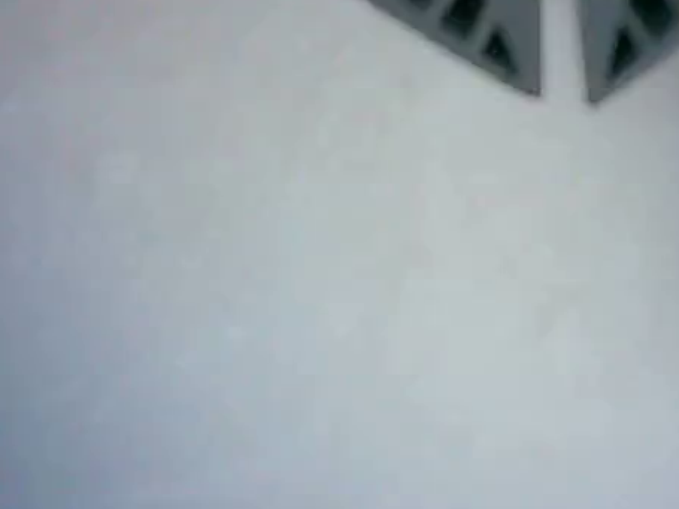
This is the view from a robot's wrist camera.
### Measure how far the surface at <8, 9> and the surface at <266, 29> are from each other. (in meters) Digits only.
0.078

### Depth reading at the surface at <585, 476>? (in meters) Digits only.
0.158

### What's the distance to the surface at <8, 9> from the camera position? (in meters) Digits only.
0.200

### Depth to the surface at <551, 276>, please. (in meters) Digits only.
0.173

### Could you estimate how far the surface at <323, 205> is from the camera? (in meters) Digits only.
0.180

### Need depth of the surface at <324, 69> from the camera. (in meters) Digits only.
0.193

### Estimate, in the real 3D scene, the distance from the surface at <324, 69> to the surface at <323, 205>. (in meters) Digits only.
0.042

### Find the real distance, not the image one, between the surface at <129, 173> and the surface at <551, 276>. (in meters) Digits only.
0.114

